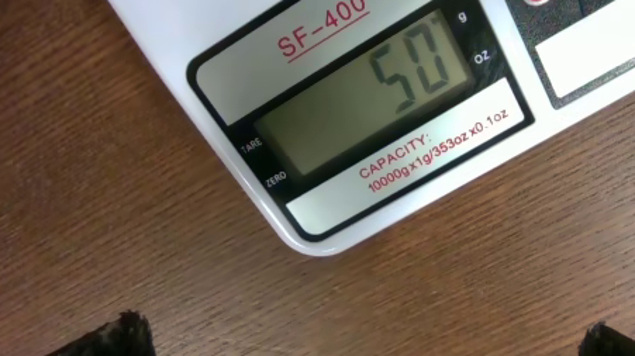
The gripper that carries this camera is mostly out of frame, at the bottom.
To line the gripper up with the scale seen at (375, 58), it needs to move 0.1 cm to the right.
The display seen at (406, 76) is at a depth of 11.1 cm.
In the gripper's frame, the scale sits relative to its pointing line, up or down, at 5.1 cm up.
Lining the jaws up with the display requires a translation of 0.9 cm to the right and 4.7 cm up.
